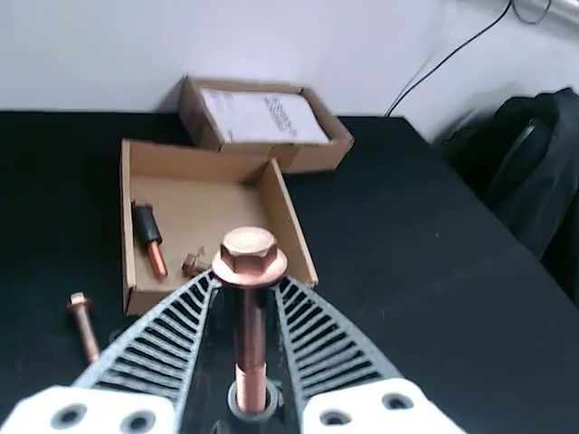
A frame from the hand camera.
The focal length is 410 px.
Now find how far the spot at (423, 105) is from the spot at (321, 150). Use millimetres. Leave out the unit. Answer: 334
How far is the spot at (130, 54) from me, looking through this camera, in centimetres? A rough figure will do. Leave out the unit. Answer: 40
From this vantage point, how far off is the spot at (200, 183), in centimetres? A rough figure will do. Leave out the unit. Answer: 43
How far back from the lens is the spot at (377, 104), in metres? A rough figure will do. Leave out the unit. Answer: 0.66
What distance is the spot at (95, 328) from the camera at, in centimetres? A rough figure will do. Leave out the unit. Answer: 29
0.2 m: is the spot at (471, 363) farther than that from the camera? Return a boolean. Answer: True
